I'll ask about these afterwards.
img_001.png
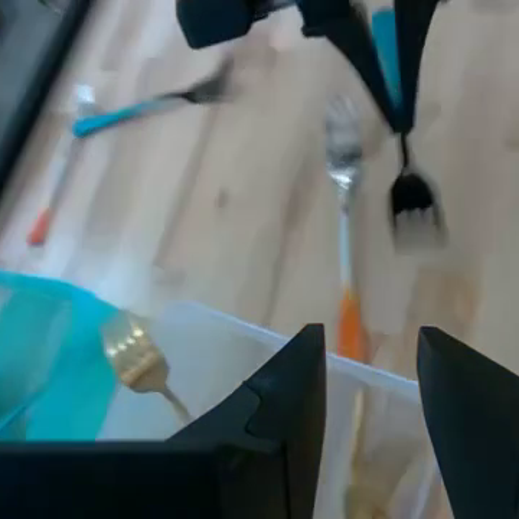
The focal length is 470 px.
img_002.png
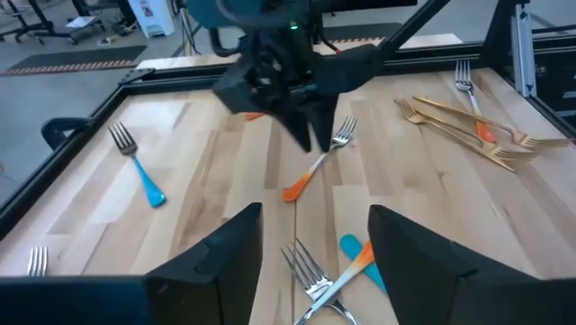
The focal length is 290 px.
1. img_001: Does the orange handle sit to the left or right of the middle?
right
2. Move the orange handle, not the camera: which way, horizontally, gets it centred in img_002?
left
